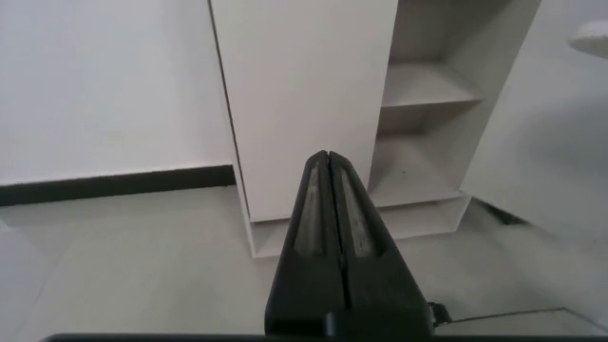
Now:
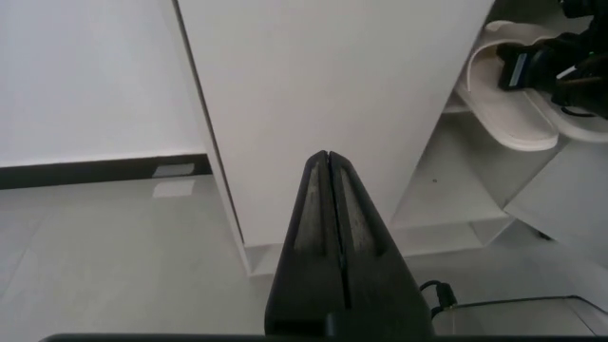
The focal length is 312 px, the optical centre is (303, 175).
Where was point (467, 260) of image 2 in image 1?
[441, 241]
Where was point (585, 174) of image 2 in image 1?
[508, 147]
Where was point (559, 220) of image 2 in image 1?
[501, 190]
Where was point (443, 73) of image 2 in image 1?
[381, 69]
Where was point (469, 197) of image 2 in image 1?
[432, 182]
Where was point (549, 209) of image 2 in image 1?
[492, 182]
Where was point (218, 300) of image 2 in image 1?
[227, 278]
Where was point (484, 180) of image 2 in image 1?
[444, 170]
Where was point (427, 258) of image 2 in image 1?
[405, 241]
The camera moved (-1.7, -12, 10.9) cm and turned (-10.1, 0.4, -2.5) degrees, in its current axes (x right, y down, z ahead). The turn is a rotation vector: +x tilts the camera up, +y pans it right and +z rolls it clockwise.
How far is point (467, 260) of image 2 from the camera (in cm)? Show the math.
Same point in image 1: (441, 241)
Lens distortion: small
Corrected for the turn = (441, 241) rotated by (10.1, -0.4, 2.5) degrees = (434, 191)
Disparity in y = 191 - 260 = -69 px
Pixels from centre = 191 - 175 = 16 px
Depth = (focal length · move down - pixels from centre · move ahead) / disparity = (312 · (-12) - 16 · 10.9) / (-69) = (-3744 - 174.4) / (-69) = -3918.4 / (-69) = 56.8 cm
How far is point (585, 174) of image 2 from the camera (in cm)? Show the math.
Same point in image 1: (508, 147)
Lens distortion: small
Corrected for the turn = (508, 147) rotated by (10.1, -0.4, 2.5) degrees = (513, 100)
Disparity in y = 100 - 174 = -74 px
Pixels from centre = 100 - 175 = -75 px
Depth = (focal length · move down - pixels from centre · move ahead) / disparity = (312 · (-12) - (-75) · 10.9) / (-74) = (-3744 - (-817.5)) / (-74) = -2926.5 / (-74) = 39.5 cm
